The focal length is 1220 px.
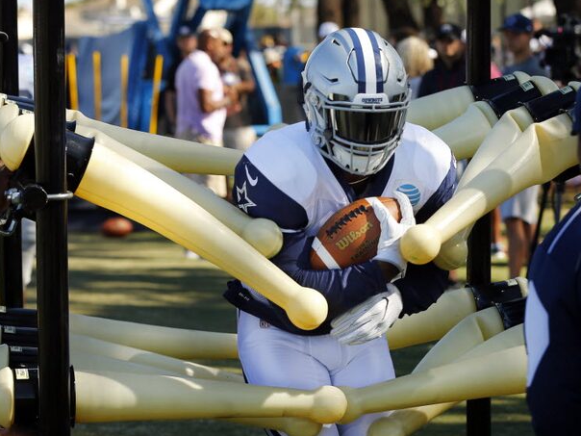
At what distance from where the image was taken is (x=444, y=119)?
4.56 meters

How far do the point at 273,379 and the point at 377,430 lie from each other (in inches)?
14.1

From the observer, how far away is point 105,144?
3.96m

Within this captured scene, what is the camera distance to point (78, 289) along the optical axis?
9649 mm

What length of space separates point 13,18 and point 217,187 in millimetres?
6825

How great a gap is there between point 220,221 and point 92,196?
39 cm

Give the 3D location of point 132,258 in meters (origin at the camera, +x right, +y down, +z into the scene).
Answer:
(-1.47, 0.38, 11.38)

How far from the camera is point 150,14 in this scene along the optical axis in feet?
51.1

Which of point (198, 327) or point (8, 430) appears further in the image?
point (198, 327)

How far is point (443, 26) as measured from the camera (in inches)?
349

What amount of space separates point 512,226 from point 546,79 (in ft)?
13.8

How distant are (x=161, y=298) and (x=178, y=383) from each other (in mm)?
5510

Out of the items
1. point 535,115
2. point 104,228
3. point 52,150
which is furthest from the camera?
point 104,228

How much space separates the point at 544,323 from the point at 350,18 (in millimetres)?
19043

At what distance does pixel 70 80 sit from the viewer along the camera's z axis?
14803mm

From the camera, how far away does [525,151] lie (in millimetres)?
3900

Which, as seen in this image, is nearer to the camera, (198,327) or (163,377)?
(163,377)

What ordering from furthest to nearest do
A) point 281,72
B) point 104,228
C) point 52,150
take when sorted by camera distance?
point 281,72, point 104,228, point 52,150

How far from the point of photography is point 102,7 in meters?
75.1

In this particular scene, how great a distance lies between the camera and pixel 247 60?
15529 millimetres

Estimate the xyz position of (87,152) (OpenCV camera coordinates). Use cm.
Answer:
(-58, -19, 350)

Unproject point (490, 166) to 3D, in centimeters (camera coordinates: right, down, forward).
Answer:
(63, -17, 386)
